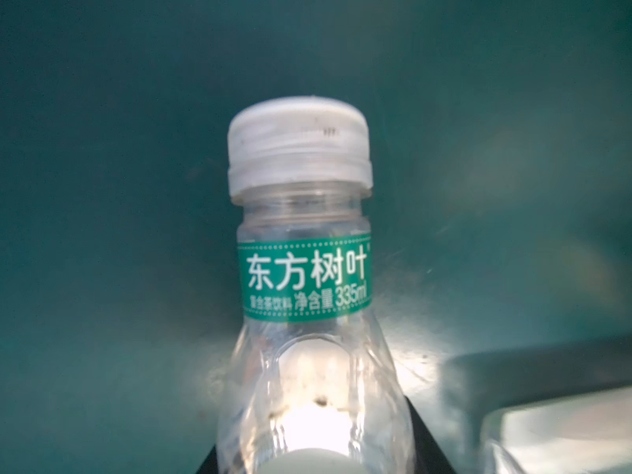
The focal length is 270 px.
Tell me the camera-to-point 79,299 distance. Approximately 11.4 cm.
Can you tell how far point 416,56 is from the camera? 11.4 cm.
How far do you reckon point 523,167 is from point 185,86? Best guess: 15.1 cm.
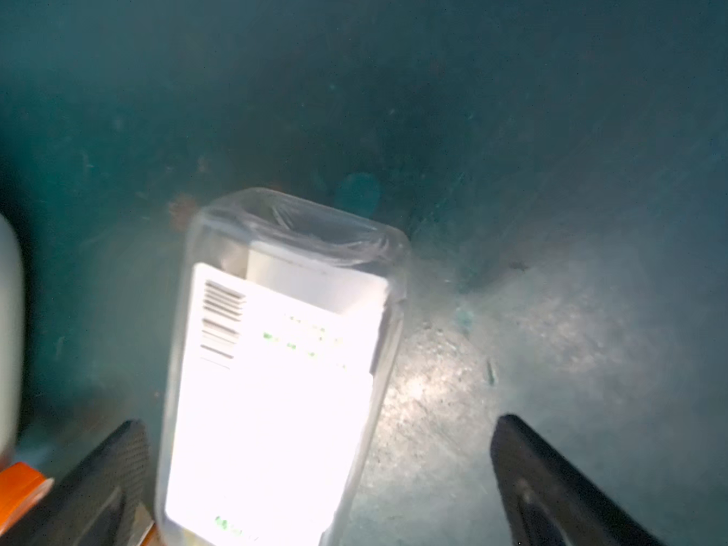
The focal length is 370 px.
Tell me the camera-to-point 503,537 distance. Approximately 16.2 cm.
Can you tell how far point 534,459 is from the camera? 8.7 cm.
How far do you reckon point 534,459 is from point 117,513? Best guess: 9.3 cm.
